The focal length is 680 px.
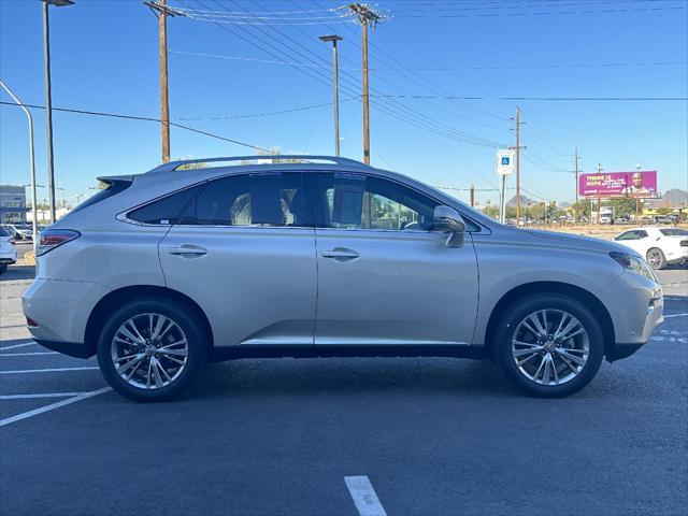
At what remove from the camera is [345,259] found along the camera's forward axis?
5.25 m

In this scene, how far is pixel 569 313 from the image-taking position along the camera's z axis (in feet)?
17.5

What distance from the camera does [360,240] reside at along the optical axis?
530 cm

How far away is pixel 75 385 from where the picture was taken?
20.0 ft

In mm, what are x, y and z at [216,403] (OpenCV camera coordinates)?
(-1016, 1162, 5441)

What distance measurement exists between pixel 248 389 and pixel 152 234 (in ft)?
5.22

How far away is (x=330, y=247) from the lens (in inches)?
207

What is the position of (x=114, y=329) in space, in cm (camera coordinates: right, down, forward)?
(-177, 55, 526)

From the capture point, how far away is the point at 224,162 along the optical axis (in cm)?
568

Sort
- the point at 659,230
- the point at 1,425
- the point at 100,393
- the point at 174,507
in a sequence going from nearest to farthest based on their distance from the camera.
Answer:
the point at 174,507
the point at 1,425
the point at 100,393
the point at 659,230

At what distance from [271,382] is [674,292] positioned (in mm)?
10962

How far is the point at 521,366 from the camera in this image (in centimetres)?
541

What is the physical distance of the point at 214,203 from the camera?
5.45 m

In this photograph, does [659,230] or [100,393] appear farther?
[659,230]

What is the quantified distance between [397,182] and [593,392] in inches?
95.3

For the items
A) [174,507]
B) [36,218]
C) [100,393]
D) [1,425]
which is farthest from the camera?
[36,218]

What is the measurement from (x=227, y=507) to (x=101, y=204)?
9.52ft

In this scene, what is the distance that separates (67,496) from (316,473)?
4.46ft

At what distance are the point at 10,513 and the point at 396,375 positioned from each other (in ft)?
11.9

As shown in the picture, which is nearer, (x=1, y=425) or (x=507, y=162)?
(x=1, y=425)

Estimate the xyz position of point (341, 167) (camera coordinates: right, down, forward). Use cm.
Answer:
(-2, -74, 556)

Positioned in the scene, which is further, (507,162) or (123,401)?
(507,162)

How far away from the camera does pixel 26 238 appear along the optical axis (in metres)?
58.8
